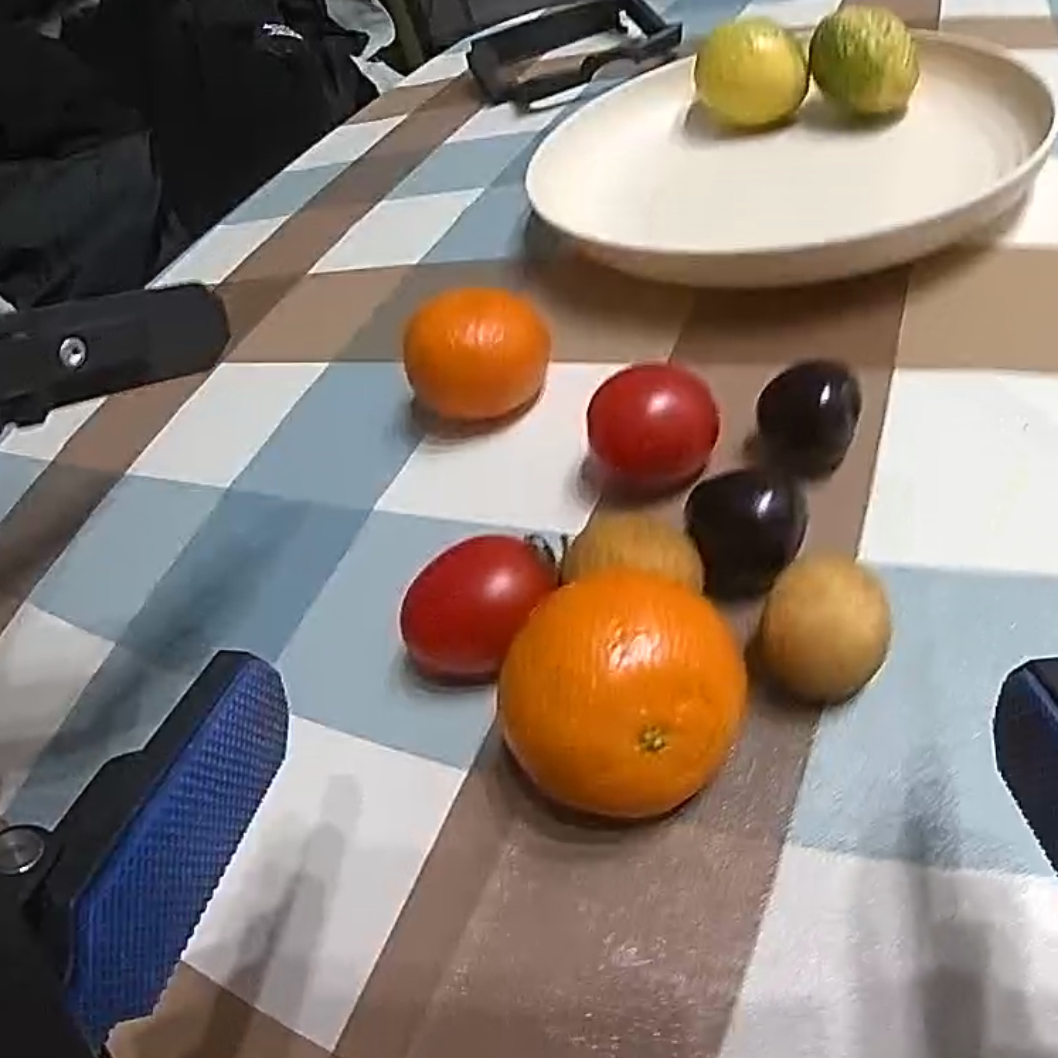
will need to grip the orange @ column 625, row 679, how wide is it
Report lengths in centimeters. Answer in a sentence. A grasp on the orange @ column 625, row 679 requires a jaw opening of about 3.9 centimetres.
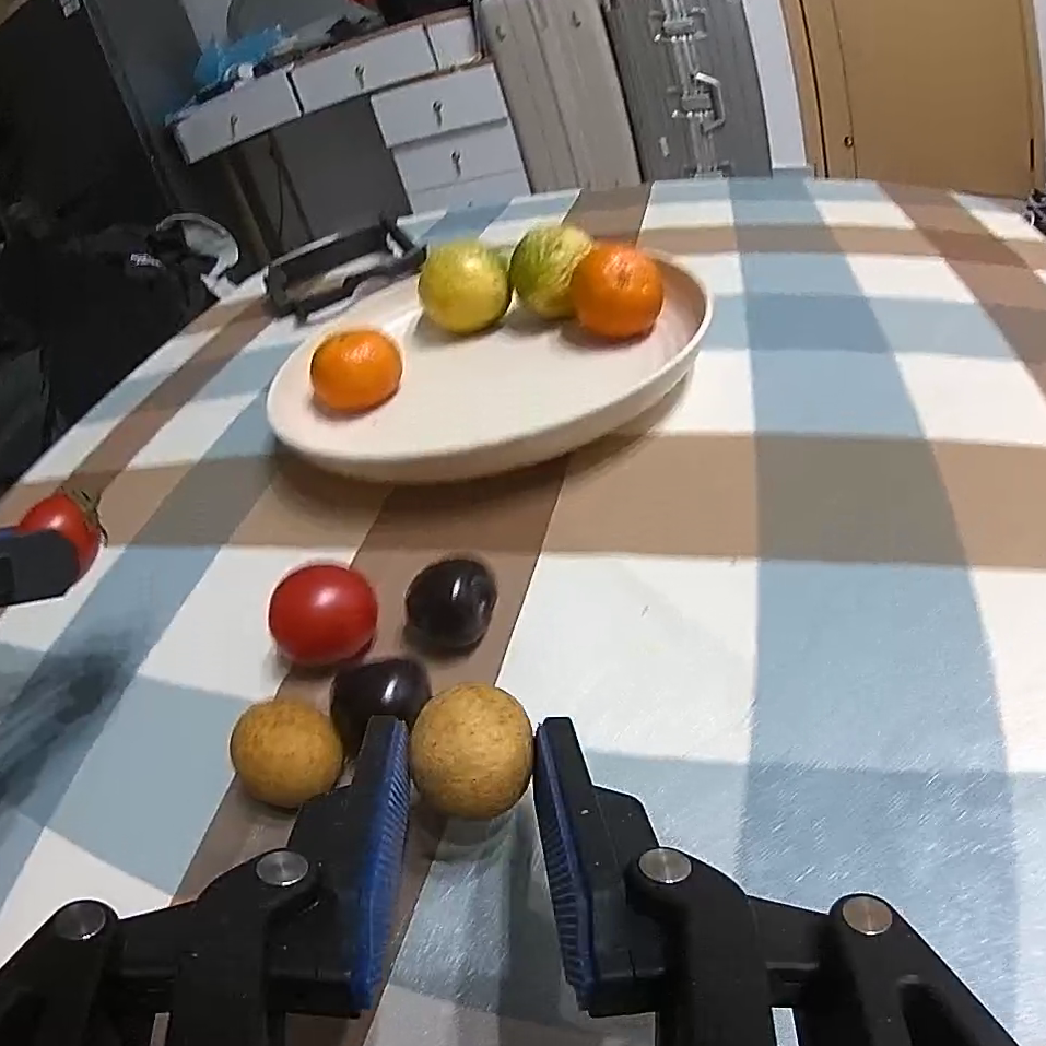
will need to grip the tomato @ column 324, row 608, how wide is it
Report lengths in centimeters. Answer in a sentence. A grasp on the tomato @ column 324, row 608 requires a jaw opening of about 3.1 centimetres.
